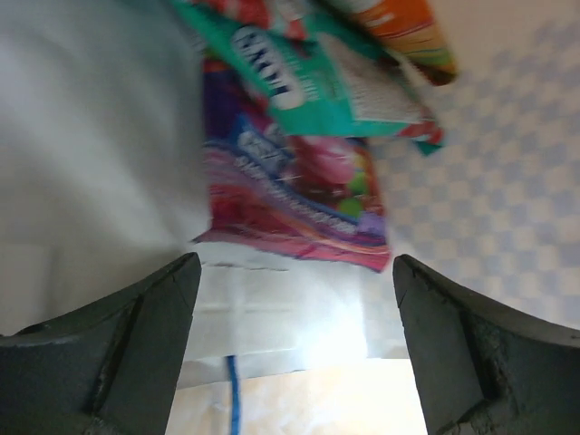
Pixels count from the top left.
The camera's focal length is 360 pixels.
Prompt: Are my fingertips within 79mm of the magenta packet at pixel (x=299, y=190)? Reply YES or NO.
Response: YES

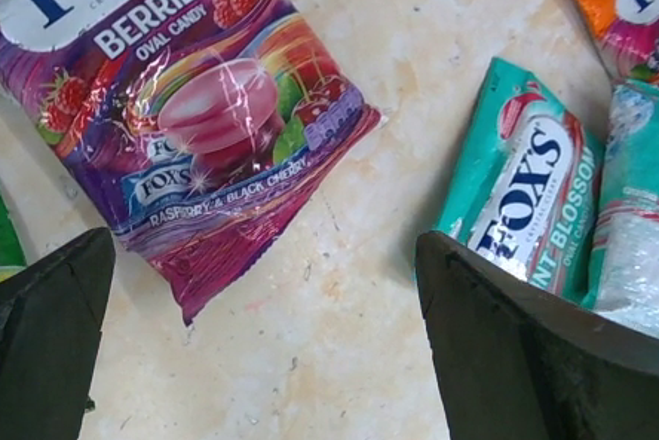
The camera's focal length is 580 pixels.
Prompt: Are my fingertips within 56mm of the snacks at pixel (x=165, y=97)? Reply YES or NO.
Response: NO

